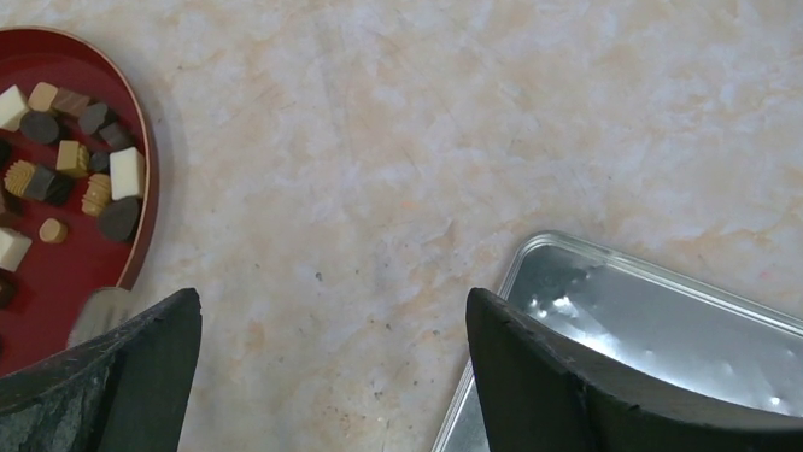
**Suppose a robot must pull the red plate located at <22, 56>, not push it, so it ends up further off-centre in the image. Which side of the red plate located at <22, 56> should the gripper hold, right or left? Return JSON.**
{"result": "left"}

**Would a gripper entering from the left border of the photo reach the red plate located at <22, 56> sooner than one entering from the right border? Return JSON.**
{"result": "yes"}

